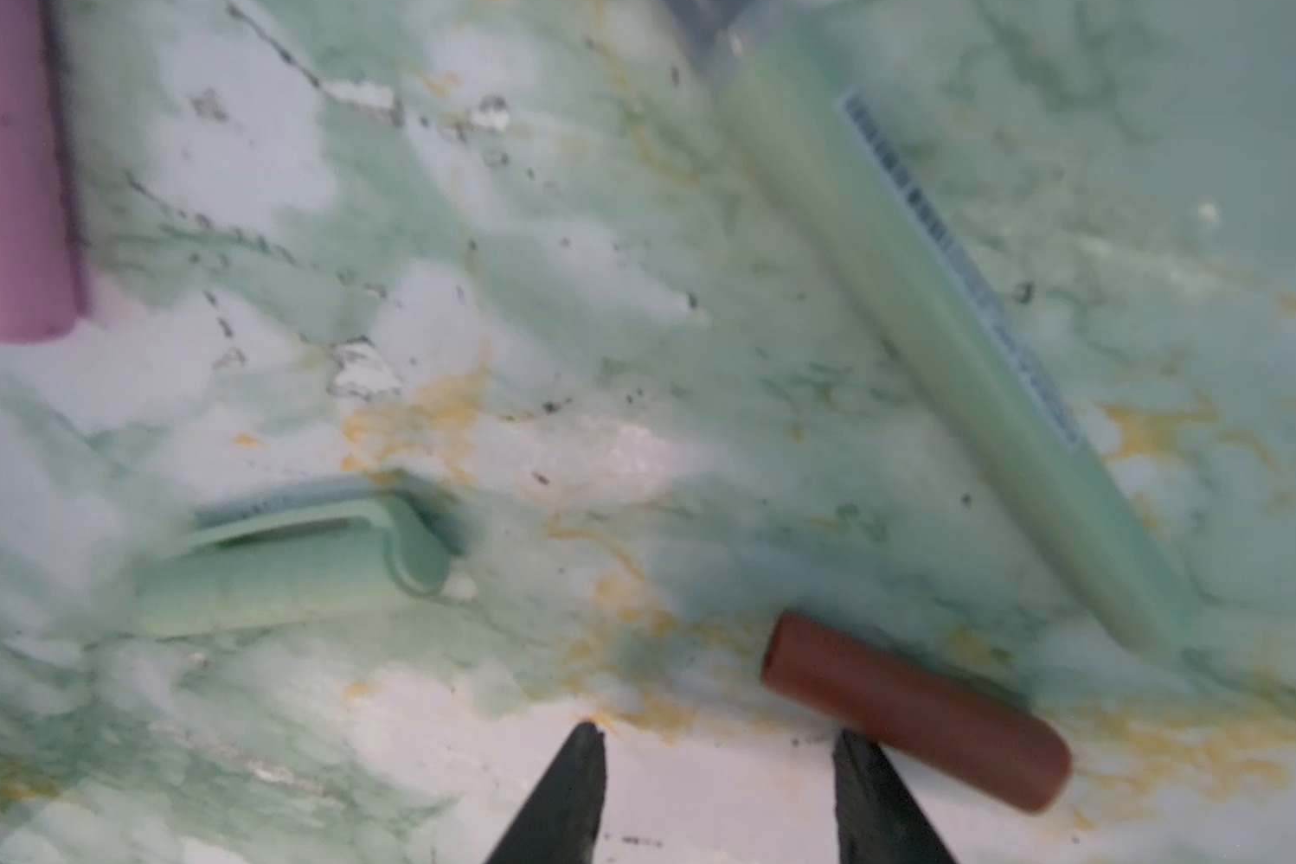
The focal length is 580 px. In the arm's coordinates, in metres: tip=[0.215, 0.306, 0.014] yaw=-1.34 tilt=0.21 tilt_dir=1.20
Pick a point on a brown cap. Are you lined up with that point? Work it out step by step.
Brown cap: pixel (917, 712)
Spot straight below the gripper: (713, 728)
Offset right in the image: about 0.030 m
Offset up in the image: about 0.015 m
Image right, in the arm's axes = (cos(yaw), sin(yaw)) = (cos(-1.34), sin(-1.34)) = (0.229, -0.973)
Image up, in the arm's axes = (-sin(yaw), cos(yaw)) = (0.973, 0.229)
Move = offset right * image right + offset up * image up = 0.030 * (0.229, -0.973) + 0.015 * (0.973, 0.229) = (0.021, -0.026) m
New position = tip + move = (0.215, 0.306) + (0.021, -0.026) = (0.236, 0.280) m
Distance to move = sqrt(0.021^2 + (-0.026)^2) = 0.033 m
Lined up (within 0.02 m)? 0.033 >= 0.02, so no
